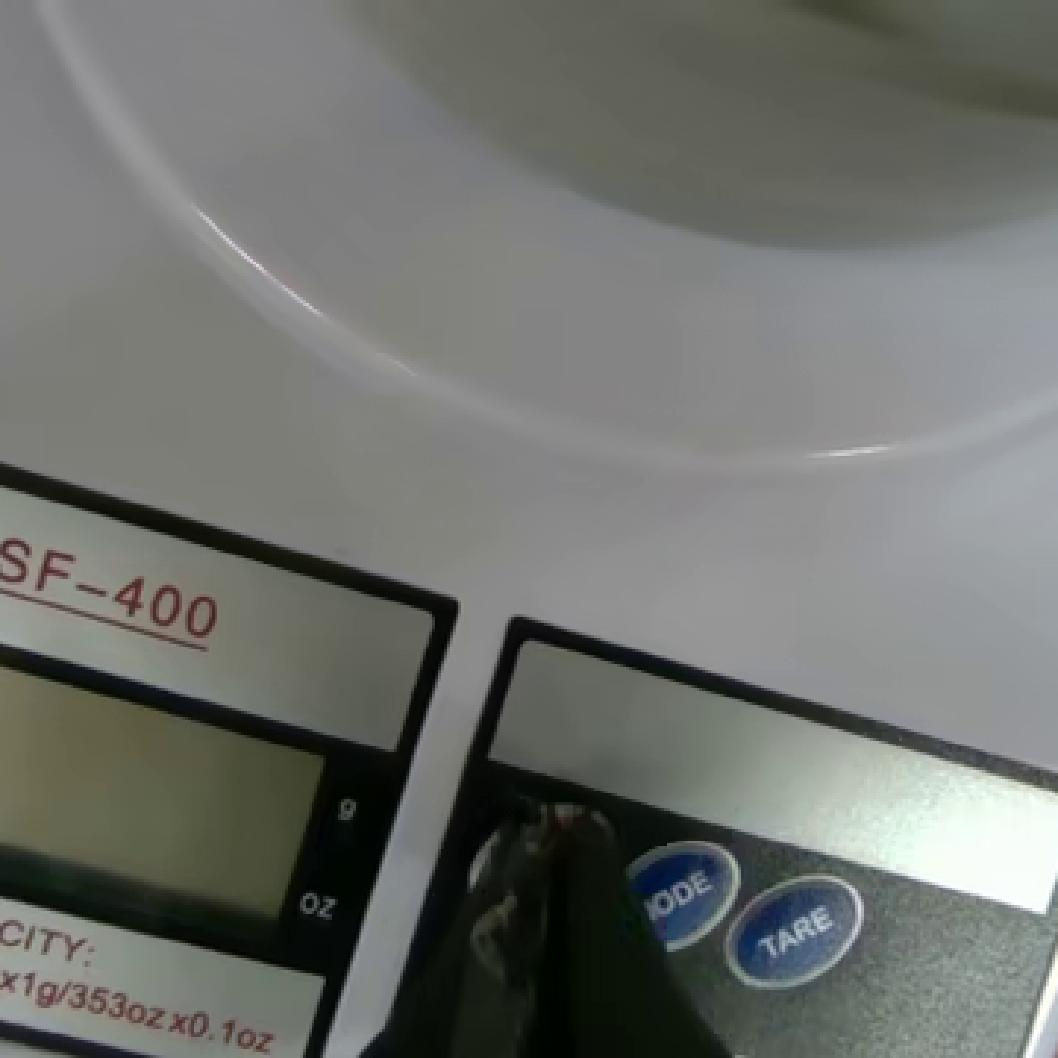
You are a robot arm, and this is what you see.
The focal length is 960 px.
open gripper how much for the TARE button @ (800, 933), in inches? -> 0.4in wide.
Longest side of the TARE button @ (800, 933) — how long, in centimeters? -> Estimated 1.6cm.
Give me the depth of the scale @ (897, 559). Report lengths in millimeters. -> Roughly 105mm from the viewpoint.
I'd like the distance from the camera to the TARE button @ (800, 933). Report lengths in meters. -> Looks like 0.104m.
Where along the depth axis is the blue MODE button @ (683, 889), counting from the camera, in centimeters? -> 10.3cm from the camera.
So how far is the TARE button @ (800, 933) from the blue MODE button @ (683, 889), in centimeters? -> It comes to 1.4cm.
